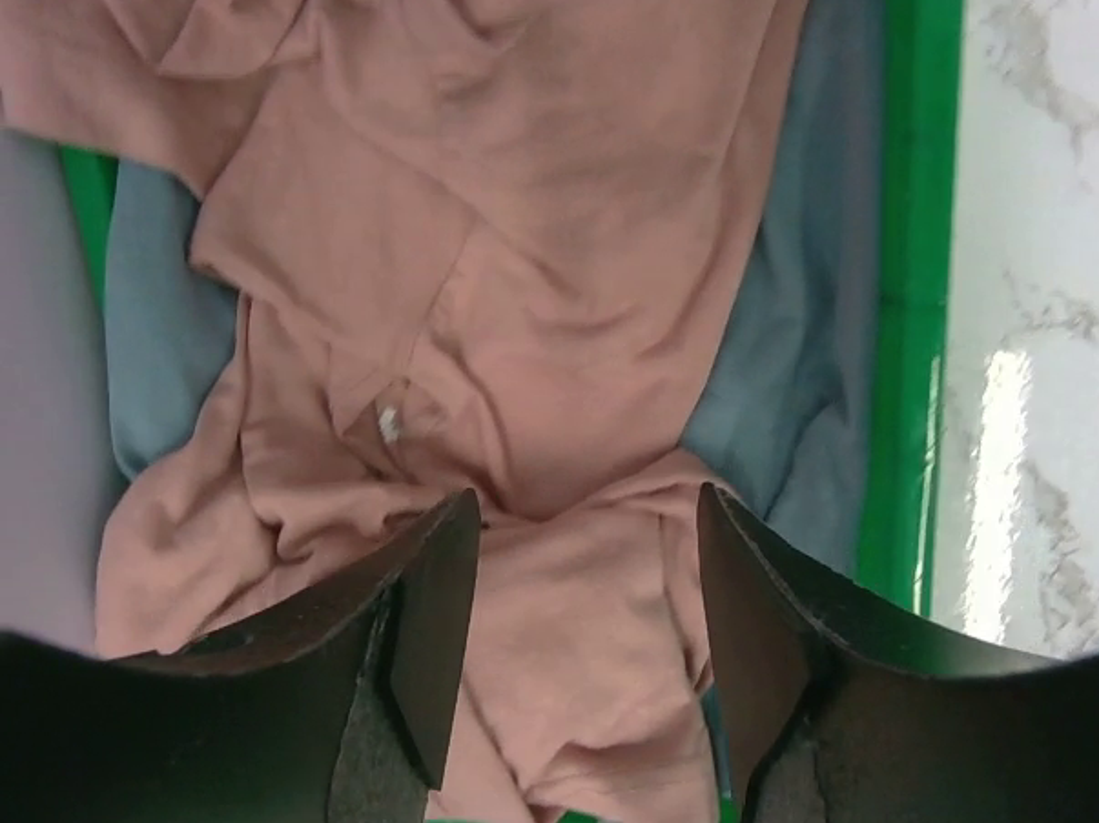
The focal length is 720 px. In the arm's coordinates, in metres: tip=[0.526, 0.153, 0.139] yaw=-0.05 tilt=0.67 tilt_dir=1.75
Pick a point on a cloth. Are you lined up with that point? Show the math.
Cloth: at (168, 312)
Spot straight below the gripper: (640, 404)
Offset right in the picture ≈ -0.140 m
Offset up in the picture ≈ 0.034 m
Picture right, in the arm's axes = (cos(yaw), sin(yaw)) = (cos(-0.05), sin(-0.05)) = (0.999, -0.050)
Picture up, in the arm's axes = (-sin(yaw), cos(yaw)) = (0.050, 0.999)
Move = offset right × picture right + offset up × picture up = -0.140 × (0.999, -0.050) + 0.034 × (0.050, 0.999) = (-0.138, 0.041) m
Target = tip + move = (0.526, 0.153) + (-0.138, 0.041) = (0.388, 0.194) m
Length of the move = √((-0.138)² + 0.041²) = 0.144 m
Lined up (within 0.02 m)? 0.144 ≥ 0.02, so no
